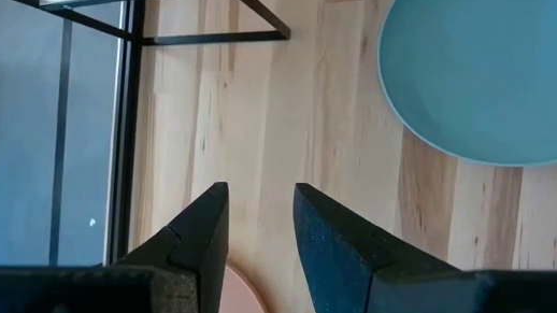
Compute the lateral displacement of the pale blue-green plate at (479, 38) from the center of the fingertips. Answer in cm. Leave out the unit. Positive means right. +19.3
How much does the wrist need to advance for the fingertips to be even with the pale blue-green plate in cm? Leave out the unit. 20.2
From the end effector's own viewpoint, up or down to point at the pale blue-green plate? up
